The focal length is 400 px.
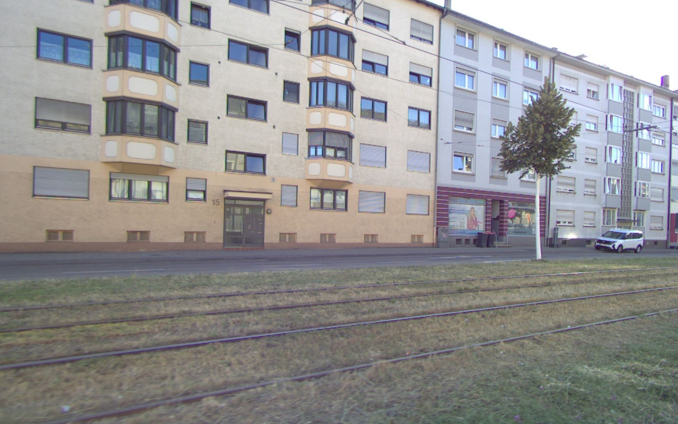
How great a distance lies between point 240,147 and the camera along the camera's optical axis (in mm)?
20902

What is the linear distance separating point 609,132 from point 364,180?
87.0 ft

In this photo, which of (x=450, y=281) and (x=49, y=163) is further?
(x=49, y=163)

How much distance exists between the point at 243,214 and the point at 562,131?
1541 centimetres

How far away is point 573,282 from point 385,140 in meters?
16.3

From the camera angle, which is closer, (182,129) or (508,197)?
(182,129)

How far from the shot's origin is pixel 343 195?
78.2ft

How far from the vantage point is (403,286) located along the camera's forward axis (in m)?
9.11

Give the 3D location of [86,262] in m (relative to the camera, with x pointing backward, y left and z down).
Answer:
(-13.48, 8.52, 1.62)

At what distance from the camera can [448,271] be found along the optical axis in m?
11.7

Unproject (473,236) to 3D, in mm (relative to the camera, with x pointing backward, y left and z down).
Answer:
(-29165, -9949, 1765)

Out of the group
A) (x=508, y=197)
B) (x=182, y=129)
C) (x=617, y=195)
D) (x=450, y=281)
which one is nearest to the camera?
(x=450, y=281)

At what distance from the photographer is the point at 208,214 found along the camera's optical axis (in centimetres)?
1999

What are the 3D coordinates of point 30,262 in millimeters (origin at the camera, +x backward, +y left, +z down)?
(-12695, 9794, 1559)

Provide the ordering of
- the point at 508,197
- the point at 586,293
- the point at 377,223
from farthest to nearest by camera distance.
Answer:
1. the point at 508,197
2. the point at 377,223
3. the point at 586,293

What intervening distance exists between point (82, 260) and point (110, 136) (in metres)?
6.29

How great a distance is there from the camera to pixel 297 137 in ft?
73.3

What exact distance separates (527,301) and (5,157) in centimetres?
1955

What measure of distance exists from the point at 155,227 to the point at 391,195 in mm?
13796

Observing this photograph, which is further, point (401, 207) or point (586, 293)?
point (401, 207)

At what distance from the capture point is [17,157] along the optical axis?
16.5 metres

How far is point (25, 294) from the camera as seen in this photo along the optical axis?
6703 millimetres

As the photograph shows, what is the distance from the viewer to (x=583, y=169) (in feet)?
116
